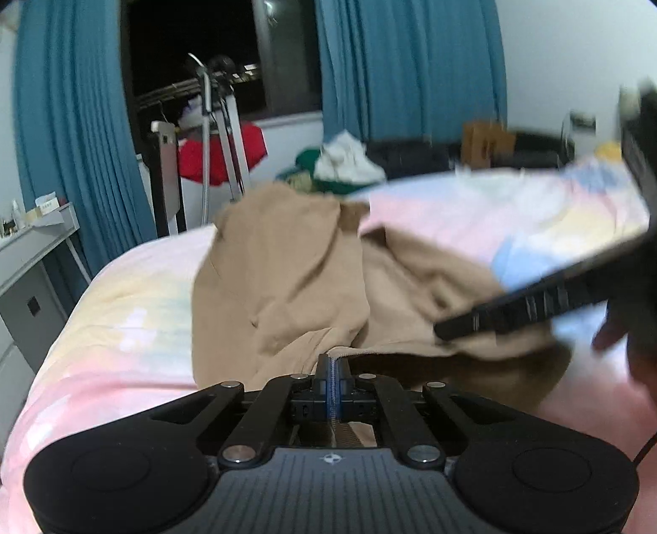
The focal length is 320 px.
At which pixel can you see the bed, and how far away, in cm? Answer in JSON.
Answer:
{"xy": [131, 313], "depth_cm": 34.3}

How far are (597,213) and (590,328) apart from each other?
0.52 meters

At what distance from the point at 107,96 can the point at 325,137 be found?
1.26 m

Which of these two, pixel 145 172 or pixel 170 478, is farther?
pixel 145 172

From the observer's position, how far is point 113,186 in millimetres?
1380

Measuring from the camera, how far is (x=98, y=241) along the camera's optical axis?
4.710ft

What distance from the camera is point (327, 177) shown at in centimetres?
126.4

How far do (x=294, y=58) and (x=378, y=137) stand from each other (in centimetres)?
70.5

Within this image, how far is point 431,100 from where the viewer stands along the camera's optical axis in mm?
1630

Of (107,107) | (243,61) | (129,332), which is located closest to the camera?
(129,332)

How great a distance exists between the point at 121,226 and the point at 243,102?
1.02 metres

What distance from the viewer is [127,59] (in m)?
1.32

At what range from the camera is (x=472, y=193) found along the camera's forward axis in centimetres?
63.4

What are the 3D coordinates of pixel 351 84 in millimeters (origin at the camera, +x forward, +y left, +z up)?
(1499, -119, 990)

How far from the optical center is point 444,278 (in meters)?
0.26

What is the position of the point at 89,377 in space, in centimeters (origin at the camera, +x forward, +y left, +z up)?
(24.2, 25.1, -10.9)

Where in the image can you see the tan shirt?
[296, 279]

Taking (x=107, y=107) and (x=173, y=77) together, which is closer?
(x=107, y=107)

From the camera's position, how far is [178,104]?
1.86m
